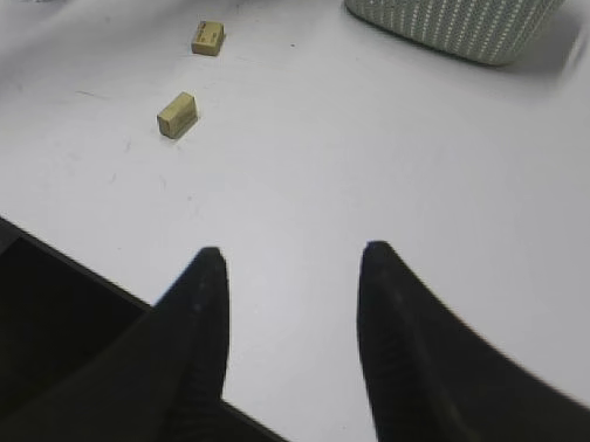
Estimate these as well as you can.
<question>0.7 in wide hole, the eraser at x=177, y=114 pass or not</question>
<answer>No.</answer>
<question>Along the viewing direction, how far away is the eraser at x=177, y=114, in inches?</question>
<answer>17.0 in.</answer>
